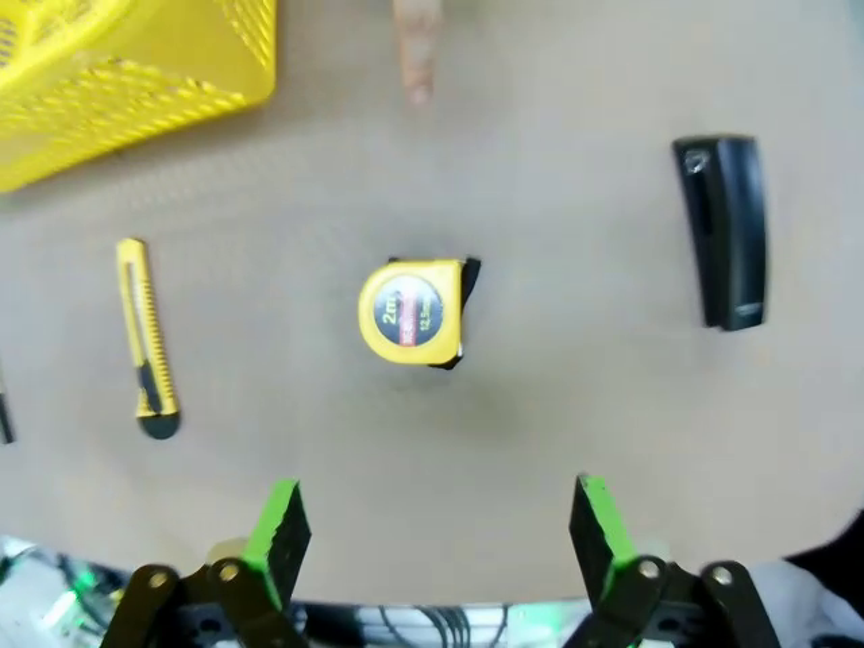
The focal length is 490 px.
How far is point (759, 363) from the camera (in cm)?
28.2
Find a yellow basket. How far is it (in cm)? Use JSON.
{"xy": [100, 74], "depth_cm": 14.8}
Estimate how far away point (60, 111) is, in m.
0.170
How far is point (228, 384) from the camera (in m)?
0.312
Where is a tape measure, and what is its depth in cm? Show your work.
Pixel: (412, 300)
Edges: (410, 363), (421, 261)
Apparent size = sqrt((421 - 410)^2 + (363 - 261)^2) = 103 px
Actual size ≈ 5.7 cm
Depth = focal length * actual size / apparent size = 490 * 5.7 / 103 = 27.1 cm
